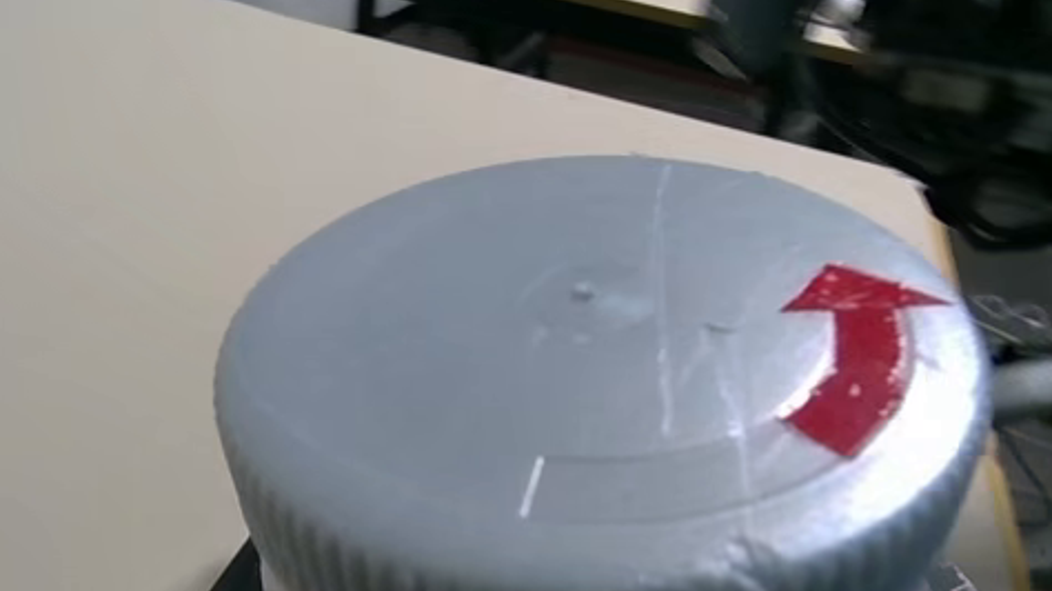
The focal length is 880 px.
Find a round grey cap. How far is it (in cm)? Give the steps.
Pixel: (589, 429)
Endpoints: (220, 432), (984, 432)
Apparent size = 984 − 220 = 764 px
Real size ≈ 5.6 cm
Distance = focal length × real size ÷ apparent size = 880 × 5.6 ÷ 764 = 6.5 cm
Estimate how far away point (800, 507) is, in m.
0.057
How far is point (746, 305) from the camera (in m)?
0.073
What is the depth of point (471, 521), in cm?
5.7
